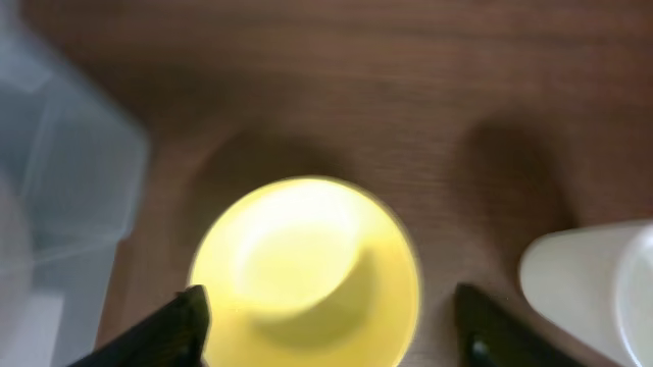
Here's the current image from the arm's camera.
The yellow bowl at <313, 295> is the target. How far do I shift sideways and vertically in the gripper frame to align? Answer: 0.7 cm left, then 8.2 cm down
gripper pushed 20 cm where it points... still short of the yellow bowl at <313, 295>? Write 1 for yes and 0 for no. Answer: 0
